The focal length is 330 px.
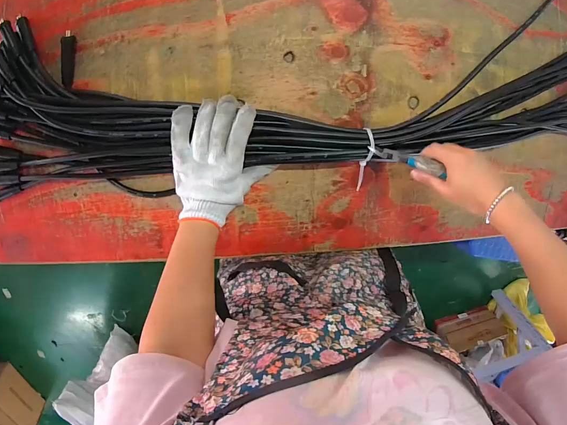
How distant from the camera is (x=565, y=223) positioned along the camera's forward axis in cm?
58.1

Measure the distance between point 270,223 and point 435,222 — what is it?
0.28 metres

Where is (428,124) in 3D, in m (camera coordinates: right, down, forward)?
(0.210, -0.129, 0.432)

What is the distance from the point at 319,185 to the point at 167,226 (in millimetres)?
239

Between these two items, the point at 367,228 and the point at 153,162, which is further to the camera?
the point at 367,228

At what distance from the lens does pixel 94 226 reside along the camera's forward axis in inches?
18.41

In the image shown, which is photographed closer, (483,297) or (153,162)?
(153,162)

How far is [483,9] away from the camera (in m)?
0.38

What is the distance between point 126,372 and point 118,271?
1.33m

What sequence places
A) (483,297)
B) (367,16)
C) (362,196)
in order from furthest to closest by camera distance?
(483,297)
(362,196)
(367,16)

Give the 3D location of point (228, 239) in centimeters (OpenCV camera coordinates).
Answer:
(-8.3, 4.1, 49.7)

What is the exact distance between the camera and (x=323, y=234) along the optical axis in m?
0.51

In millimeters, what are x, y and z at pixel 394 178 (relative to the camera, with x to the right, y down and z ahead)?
(172, -53, 489)

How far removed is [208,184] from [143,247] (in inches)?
7.01

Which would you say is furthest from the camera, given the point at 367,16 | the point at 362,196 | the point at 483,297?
the point at 483,297

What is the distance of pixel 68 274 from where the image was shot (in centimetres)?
128.9

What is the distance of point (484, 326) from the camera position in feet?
4.84

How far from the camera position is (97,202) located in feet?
1.49

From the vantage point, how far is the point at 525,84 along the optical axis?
0.44 metres

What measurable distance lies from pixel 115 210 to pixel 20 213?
0.670 feet

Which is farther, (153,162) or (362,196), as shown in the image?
(362,196)

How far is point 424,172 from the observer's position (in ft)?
1.28

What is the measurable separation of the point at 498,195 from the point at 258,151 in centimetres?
30.5
